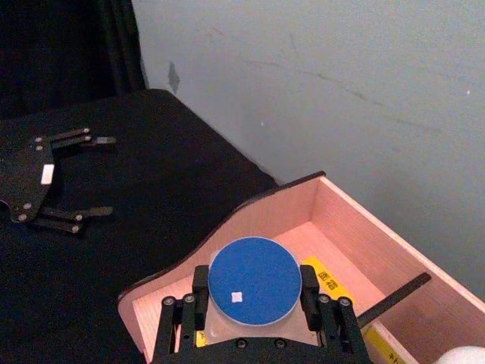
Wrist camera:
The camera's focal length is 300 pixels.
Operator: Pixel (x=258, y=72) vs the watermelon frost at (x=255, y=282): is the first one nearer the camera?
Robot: No
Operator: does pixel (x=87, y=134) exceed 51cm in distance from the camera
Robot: No
